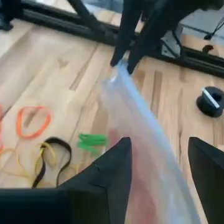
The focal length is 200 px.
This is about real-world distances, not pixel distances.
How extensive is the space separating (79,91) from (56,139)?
126mm

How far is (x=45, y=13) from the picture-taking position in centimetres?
57.6

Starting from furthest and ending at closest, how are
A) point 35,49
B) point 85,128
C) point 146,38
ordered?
point 35,49
point 85,128
point 146,38

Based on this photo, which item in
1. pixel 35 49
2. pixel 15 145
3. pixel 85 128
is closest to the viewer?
pixel 15 145

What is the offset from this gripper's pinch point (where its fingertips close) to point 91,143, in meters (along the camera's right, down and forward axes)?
(-0.061, 0.036, 0.252)

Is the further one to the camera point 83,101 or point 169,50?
point 169,50

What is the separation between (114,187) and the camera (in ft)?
0.22

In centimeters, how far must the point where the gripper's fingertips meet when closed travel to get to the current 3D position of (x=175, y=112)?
34.1

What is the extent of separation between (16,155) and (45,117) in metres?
0.08

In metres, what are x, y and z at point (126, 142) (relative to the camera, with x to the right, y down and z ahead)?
(0.007, 0.015, 0.095)

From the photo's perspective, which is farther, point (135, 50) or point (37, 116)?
point (37, 116)

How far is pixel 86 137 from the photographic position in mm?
362

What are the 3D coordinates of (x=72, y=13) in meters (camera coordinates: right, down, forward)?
(-0.108, -0.277, 0.585)

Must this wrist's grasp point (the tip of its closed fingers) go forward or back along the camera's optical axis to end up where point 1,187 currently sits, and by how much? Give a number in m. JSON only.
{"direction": "forward", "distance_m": 0.198}

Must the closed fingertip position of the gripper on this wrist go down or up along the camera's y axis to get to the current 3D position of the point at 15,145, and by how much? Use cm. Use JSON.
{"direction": "down", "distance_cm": 3.4}

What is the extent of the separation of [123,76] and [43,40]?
0.44 m

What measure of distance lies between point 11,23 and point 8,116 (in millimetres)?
294

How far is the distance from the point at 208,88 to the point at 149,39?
361 millimetres

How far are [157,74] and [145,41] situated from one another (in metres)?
0.37

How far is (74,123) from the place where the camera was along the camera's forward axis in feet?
1.26

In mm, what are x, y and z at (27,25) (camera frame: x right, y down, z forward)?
(-212, -221, 550)

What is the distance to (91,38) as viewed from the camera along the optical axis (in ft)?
1.79

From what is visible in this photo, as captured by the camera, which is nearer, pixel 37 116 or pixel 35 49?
pixel 37 116

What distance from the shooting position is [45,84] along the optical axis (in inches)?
17.04

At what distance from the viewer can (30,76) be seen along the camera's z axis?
441 mm

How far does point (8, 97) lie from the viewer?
1.319ft

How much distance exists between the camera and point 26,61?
467mm
